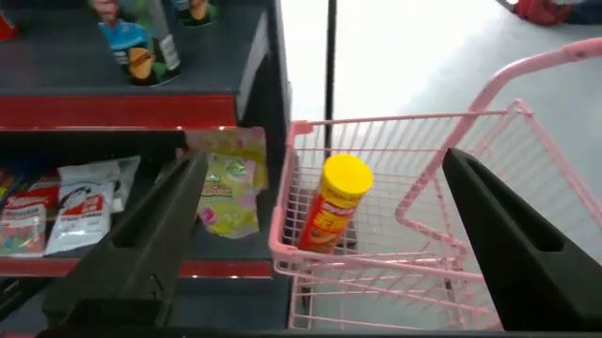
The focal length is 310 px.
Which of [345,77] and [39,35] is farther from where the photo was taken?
[345,77]

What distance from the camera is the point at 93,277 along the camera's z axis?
6.6 centimetres

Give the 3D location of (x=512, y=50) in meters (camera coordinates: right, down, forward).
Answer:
(1.681, -0.960, 2.419)

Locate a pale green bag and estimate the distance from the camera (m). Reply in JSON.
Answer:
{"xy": [226, 183], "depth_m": 0.608}

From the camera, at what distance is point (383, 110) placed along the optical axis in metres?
1.93

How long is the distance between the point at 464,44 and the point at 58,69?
9.150ft

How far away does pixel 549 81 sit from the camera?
82.09 inches

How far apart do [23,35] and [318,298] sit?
101.4cm

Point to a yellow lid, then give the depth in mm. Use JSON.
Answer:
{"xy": [347, 175], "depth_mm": 407}

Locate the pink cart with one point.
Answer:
(451, 253)

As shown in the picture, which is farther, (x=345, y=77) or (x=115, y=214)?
(x=345, y=77)

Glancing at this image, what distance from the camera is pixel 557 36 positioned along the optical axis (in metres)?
2.53

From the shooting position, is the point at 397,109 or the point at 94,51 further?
the point at 397,109

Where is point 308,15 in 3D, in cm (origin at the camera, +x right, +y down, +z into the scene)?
(6.4, -132.8, 260.8)

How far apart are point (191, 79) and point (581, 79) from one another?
2740mm

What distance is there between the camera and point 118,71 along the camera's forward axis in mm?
387

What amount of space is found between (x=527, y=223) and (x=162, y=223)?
101 millimetres

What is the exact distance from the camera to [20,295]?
100.5 centimetres

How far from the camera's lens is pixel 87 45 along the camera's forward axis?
1.502 feet

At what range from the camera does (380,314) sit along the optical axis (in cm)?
105.0
